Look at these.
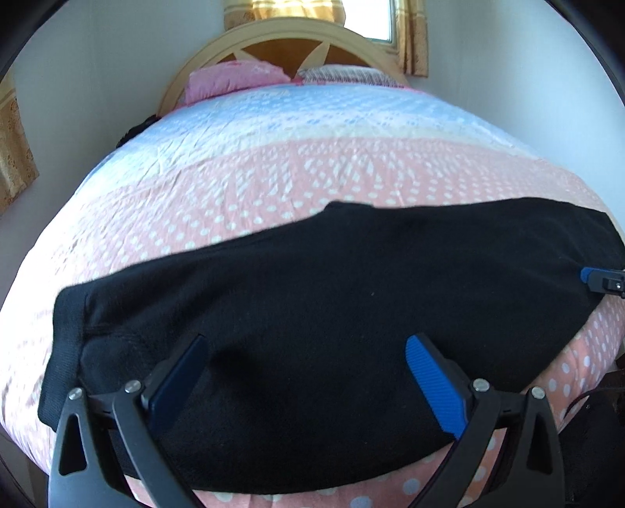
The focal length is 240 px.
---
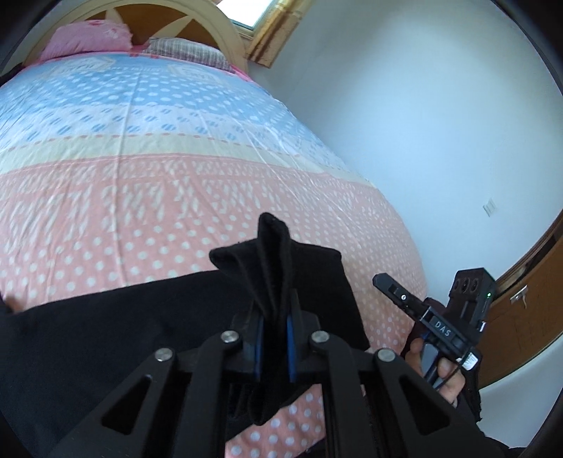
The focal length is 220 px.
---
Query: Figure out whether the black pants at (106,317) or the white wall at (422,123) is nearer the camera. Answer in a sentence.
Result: Measured from the camera, the closer of the white wall at (422,123) and the black pants at (106,317) is the black pants.
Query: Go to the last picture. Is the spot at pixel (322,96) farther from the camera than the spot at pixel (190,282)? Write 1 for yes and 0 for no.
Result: 1
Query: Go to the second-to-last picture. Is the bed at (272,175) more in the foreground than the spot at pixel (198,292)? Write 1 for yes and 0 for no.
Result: 0
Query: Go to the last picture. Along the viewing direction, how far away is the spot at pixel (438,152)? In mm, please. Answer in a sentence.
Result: From the lens, the spot at pixel (438,152) is about 989 millimeters away.
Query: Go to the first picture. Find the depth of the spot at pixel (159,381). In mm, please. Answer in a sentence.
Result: The spot at pixel (159,381) sits 65 millimeters from the camera.
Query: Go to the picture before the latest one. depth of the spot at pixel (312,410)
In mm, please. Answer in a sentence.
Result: The camera is separated from the spot at pixel (312,410) by 94 millimeters.
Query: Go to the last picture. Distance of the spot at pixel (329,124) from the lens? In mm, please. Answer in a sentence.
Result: The spot at pixel (329,124) appears at a camera distance of 1642 millimeters.
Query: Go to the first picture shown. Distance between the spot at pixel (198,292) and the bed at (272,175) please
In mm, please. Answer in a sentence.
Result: The segment joining the spot at pixel (198,292) and the bed at (272,175) has a length of 176 millimeters.
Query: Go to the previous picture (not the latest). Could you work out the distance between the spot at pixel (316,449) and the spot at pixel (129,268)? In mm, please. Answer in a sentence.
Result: The Euclidean distance from the spot at pixel (316,449) to the spot at pixel (129,268) measures 168 millimeters.
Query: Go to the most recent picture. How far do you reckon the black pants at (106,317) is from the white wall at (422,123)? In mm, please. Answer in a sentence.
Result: The distance from the black pants at (106,317) to the white wall at (422,123) is 1683 millimeters.
